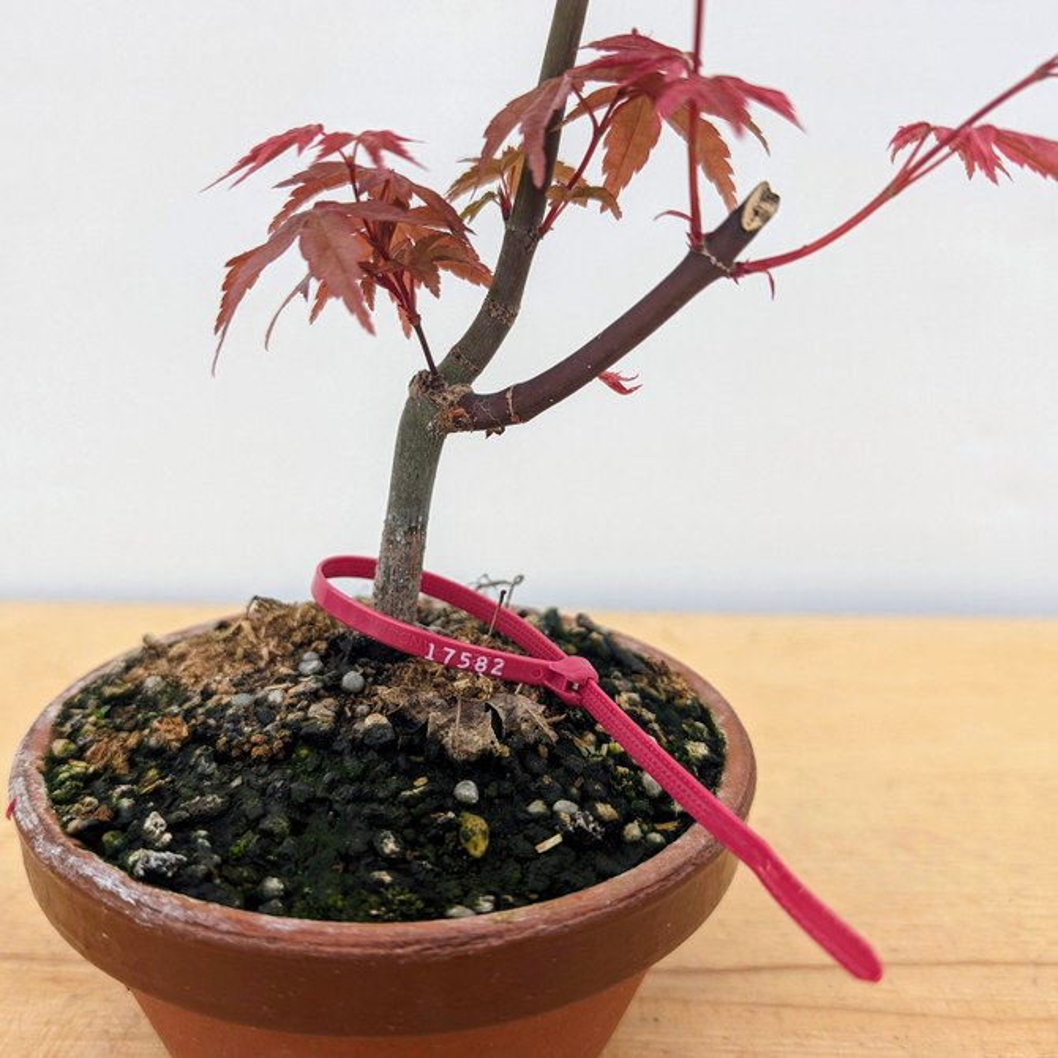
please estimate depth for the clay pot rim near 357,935 It's roughly 0.209 m from the lens.
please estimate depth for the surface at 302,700 It's roughly 0.255 m from the lens.
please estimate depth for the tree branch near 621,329 It's roughly 0.234 m from the lens.
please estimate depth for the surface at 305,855 It's roughly 0.227 m from the lens.
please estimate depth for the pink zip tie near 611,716 It's roughly 0.240 m from the lens.
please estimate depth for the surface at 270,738 It's roughly 0.247 m from the lens.
